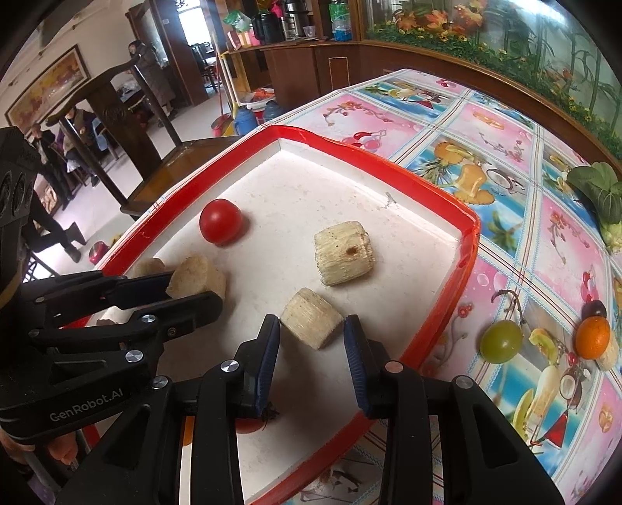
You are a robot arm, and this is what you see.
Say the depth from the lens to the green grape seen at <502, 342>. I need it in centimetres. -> 9.1 centimetres
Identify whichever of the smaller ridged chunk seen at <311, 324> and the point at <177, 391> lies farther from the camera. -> The smaller ridged chunk seen at <311, 324>
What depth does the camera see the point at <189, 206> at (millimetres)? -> 183 millimetres
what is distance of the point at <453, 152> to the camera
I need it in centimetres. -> 20.1 centimetres
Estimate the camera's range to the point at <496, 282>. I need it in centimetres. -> 12.6 centimetres
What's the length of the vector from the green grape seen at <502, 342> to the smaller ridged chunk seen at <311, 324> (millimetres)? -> 104 millimetres
